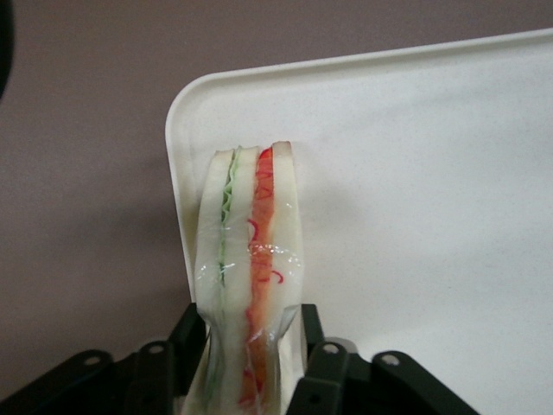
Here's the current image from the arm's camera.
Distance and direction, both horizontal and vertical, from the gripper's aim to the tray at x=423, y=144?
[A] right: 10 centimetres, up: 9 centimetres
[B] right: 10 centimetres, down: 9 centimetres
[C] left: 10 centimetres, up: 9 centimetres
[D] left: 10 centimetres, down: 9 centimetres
[A]
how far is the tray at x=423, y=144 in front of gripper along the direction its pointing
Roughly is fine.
5 centimetres
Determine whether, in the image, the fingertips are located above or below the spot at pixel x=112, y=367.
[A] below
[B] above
[B]
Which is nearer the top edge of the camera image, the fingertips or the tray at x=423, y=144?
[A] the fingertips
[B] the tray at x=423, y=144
[B]
